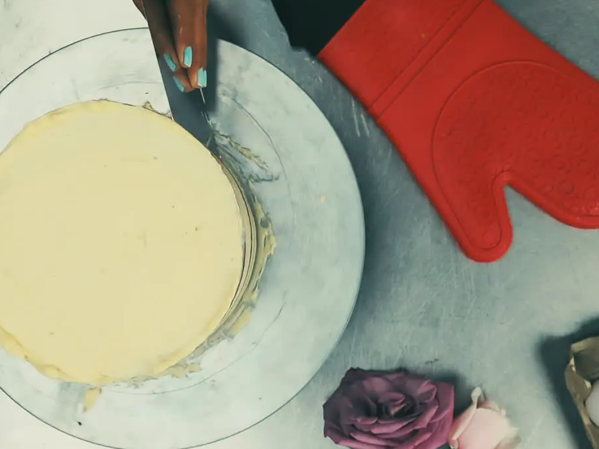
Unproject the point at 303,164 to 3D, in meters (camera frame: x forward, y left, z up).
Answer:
(0.42, 0.00, 0.04)

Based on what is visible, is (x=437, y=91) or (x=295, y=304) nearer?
(x=295, y=304)

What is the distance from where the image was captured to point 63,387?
0.43 meters

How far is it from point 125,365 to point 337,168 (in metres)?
0.19

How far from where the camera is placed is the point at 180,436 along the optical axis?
0.43 meters

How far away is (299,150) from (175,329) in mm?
160

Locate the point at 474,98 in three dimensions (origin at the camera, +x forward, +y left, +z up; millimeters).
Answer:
(508, -149, 107)

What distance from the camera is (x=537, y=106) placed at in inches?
19.7

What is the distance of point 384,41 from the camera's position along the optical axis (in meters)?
0.51

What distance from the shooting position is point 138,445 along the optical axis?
43cm

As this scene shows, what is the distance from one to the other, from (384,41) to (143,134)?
0.85 ft

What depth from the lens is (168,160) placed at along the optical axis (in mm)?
332

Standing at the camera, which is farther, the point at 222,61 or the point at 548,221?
the point at 548,221

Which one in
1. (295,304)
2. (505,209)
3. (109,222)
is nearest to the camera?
(109,222)

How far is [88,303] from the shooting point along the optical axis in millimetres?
333

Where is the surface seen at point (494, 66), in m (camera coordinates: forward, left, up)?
(0.51, -0.16, 0.13)

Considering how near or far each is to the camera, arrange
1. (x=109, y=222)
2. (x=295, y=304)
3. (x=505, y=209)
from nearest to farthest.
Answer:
1. (x=109, y=222)
2. (x=295, y=304)
3. (x=505, y=209)

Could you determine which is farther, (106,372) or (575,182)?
(575,182)

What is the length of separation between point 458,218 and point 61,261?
313 millimetres

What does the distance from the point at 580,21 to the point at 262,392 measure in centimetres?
42

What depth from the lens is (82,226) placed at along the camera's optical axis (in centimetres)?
33

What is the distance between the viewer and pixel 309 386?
52 centimetres

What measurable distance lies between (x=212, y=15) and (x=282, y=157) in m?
0.19
